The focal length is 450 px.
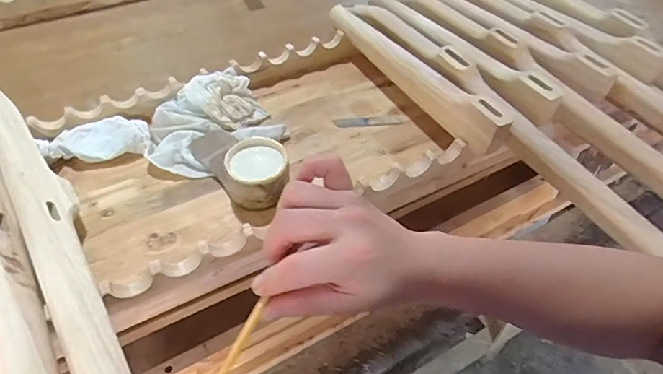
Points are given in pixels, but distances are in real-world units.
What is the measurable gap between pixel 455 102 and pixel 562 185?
0.547 ft

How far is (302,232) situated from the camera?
0.900 feet

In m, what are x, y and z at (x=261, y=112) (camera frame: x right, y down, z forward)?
(-0.109, -0.117, 0.696)

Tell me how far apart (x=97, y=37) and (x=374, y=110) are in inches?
23.11

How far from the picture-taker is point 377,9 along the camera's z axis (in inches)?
31.02

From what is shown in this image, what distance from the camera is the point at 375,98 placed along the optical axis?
0.727 meters

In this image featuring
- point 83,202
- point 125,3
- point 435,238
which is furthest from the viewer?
point 125,3

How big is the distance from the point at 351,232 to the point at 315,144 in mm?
392

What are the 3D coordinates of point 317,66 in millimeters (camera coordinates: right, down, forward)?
(-24, -208, 768)

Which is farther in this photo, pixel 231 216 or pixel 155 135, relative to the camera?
pixel 155 135

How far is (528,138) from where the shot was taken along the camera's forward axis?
0.558m

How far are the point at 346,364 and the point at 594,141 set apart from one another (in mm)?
456

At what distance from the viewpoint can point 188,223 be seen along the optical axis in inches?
22.20

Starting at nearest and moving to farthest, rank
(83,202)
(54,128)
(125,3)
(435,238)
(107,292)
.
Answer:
(435,238) → (107,292) → (83,202) → (54,128) → (125,3)

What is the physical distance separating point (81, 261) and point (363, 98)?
46.6 centimetres

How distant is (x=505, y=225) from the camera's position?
76.6 cm

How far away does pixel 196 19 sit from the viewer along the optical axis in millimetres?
940

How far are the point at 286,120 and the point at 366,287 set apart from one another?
0.460m

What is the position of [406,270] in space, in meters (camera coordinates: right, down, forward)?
(0.049, 0.054, 0.291)

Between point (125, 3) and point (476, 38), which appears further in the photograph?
point (125, 3)

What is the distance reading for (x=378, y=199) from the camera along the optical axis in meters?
0.556

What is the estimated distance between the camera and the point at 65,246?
0.458 metres
